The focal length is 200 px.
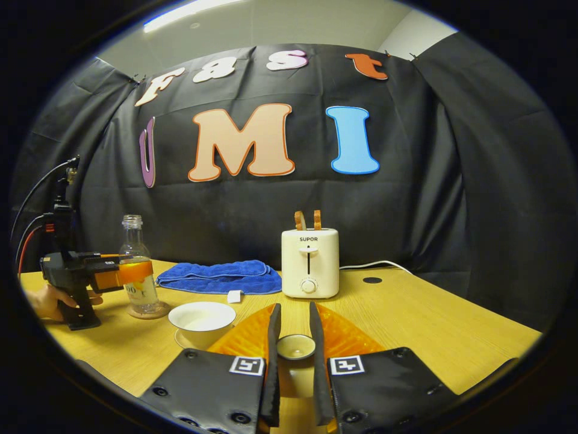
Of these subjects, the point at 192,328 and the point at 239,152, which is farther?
the point at 239,152

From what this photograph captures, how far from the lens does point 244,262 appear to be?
0.62 m

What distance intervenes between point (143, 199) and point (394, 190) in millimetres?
1027

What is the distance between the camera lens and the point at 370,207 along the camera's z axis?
60.0 centimetres

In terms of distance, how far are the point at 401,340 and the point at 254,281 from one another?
0.42 meters

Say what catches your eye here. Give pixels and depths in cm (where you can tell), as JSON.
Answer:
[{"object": "cream toaster", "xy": [309, 264], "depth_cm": 39.0}, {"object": "small white block", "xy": [235, 296], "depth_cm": 39.0}, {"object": "coaster", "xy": [147, 313]}, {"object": "wooden table", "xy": [423, 319], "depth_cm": 22.2}, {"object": "small round teacup lid", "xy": [297, 346], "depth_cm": 9.9}, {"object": "white teacup", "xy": [201, 319], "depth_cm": 19.6}]

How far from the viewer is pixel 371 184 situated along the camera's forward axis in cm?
59.9

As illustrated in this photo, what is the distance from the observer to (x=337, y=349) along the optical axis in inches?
2.80

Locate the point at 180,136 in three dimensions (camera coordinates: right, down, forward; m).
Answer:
(-0.461, -0.386, 0.647)

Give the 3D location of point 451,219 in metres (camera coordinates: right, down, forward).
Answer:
(0.579, 0.003, 0.505)

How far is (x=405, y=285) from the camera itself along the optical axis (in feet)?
1.34

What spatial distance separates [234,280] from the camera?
1.657 ft

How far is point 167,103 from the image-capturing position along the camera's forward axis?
669mm

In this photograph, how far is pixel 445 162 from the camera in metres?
0.50

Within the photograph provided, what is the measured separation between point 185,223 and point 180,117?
1.778ft

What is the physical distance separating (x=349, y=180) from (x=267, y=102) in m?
0.49

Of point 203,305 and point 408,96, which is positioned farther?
point 408,96

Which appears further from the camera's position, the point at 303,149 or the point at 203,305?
the point at 303,149
